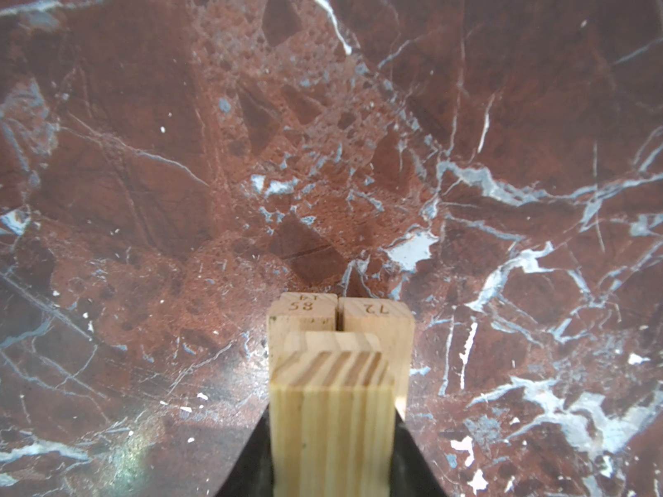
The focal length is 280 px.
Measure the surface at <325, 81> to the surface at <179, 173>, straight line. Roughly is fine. approx. 0.07 meters
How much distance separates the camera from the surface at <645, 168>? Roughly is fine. approx. 0.12 meters
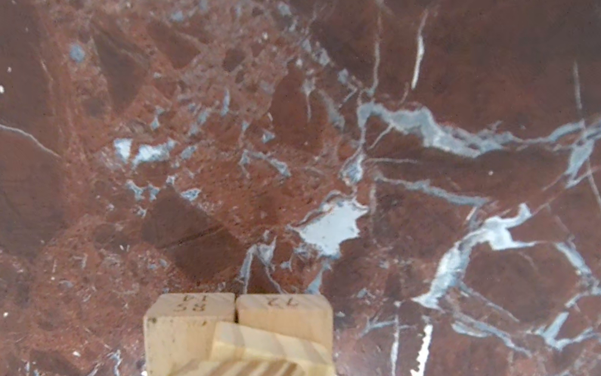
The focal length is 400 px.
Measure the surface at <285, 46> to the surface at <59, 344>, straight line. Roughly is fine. approx. 0.12 meters
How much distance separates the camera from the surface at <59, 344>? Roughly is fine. approx. 0.12 meters
